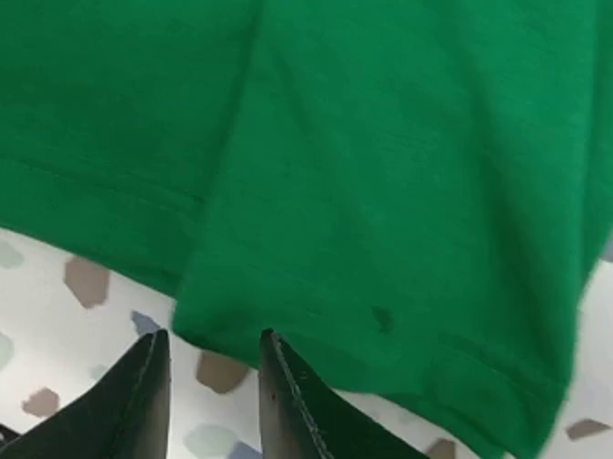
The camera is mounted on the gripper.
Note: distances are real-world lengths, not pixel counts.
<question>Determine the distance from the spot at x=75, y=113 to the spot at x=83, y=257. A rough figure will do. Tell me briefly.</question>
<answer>Looks like 36 millimetres.</answer>
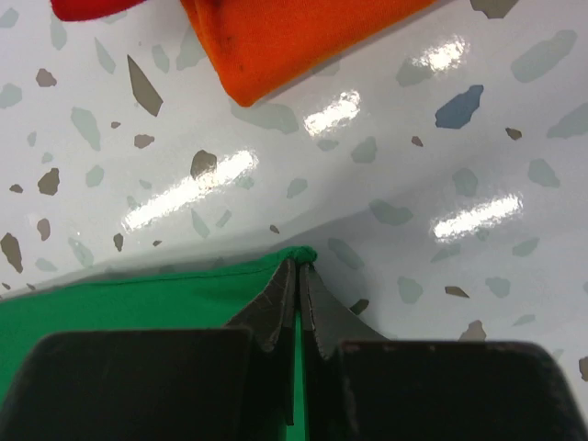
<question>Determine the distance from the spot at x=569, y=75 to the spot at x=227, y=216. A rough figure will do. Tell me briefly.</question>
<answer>Looks like 145 millimetres.</answer>
